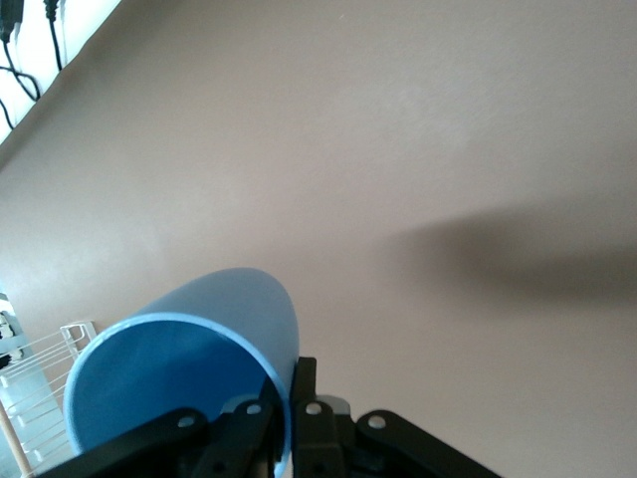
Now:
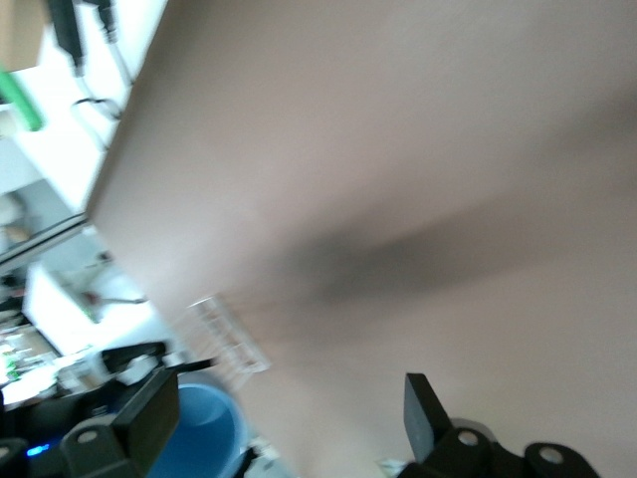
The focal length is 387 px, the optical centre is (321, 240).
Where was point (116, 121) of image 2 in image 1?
[31, 102]
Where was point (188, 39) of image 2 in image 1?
[135, 44]
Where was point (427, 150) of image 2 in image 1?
[347, 233]
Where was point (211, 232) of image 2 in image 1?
[106, 252]
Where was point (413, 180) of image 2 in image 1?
[327, 260]
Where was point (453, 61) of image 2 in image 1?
[391, 152]
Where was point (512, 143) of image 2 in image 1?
[430, 251]
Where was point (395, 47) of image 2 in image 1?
[339, 120]
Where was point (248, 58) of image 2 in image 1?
[191, 83]
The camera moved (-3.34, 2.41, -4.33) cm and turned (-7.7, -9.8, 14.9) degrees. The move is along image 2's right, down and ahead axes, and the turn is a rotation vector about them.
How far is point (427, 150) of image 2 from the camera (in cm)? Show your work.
In image 1: (347, 233)
Lens distortion: small
Without the rotation = (347, 233) rotated by (7.7, 9.8, -14.9) degrees = (405, 165)
Disparity in x = 405 - 427 = -22 px
Pixels from centre = 405 - 321 = 84 px
Depth = (focal length * move right - pixels from centre * move ahead) / disparity = (387 * (-3.34) - 84 * (-4.33)) / (-22) = (-1292.58 - (-363.72)) / (-22) = -928.86 / (-22) = 42.2 cm
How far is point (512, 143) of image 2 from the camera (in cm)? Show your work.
In image 1: (430, 251)
Lens distortion: small
Without the rotation = (430, 251) rotated by (7.7, 9.8, -14.9) degrees = (499, 159)
Disparity in y = 159 - 143 = 16 px
Pixels from centre = 159 - 240 = -81 px
Depth = (focal length * move down - pixels from centre * move ahead) / disparity = (387 * 2.41 - (-81) * (-4.33)) / 16 = (932.67 - 350.73) / 16 = 581.94 / 16 = 36.4 cm
